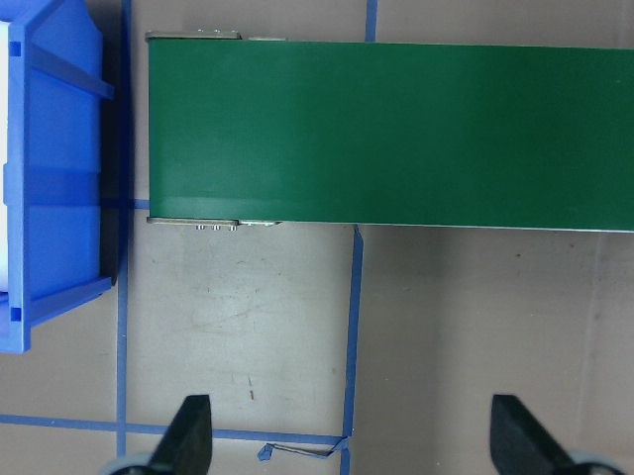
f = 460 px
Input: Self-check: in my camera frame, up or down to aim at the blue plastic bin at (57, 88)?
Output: Up.
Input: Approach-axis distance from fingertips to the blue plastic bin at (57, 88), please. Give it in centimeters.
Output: 22.9 centimeters.
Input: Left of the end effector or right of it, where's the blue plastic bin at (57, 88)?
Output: Left.
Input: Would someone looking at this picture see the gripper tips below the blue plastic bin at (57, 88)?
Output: Yes.
